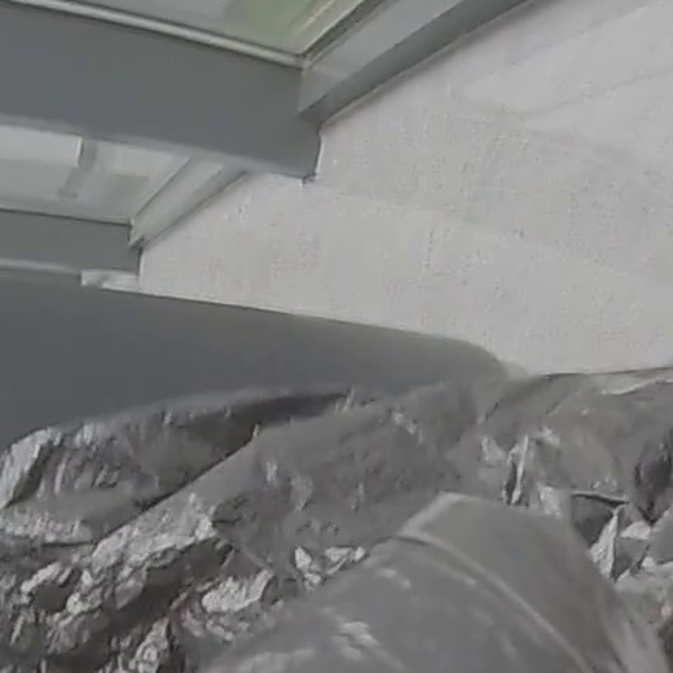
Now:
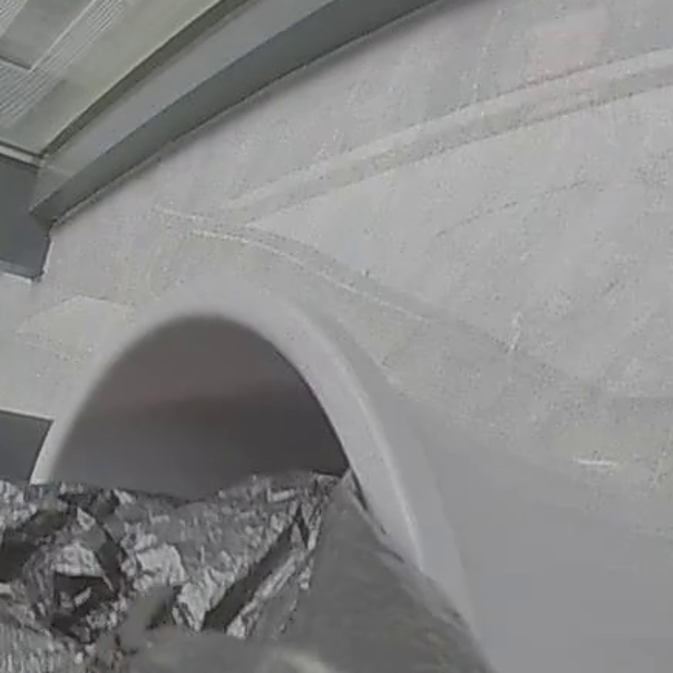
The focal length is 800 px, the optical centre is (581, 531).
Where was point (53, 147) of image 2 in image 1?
[318, 46]
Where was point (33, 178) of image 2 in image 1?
[298, 79]
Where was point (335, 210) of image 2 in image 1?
out of view
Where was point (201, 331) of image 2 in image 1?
out of view
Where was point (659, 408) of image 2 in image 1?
out of view
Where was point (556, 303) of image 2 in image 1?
out of view
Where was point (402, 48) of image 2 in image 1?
out of view
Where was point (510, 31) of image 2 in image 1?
out of view
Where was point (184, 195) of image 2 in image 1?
[489, 90]
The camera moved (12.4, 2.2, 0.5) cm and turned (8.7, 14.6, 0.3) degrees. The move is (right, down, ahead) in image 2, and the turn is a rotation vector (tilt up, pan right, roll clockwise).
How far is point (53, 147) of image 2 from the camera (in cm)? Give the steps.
Match in image 1: (318, 46)
Lens distortion: too large to triangulate
Estimated depth: about 89.7 cm
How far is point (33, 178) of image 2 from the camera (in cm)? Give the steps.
Match in image 1: (298, 79)
Lens distortion: too large to triangulate
Estimated depth: about 93.8 cm
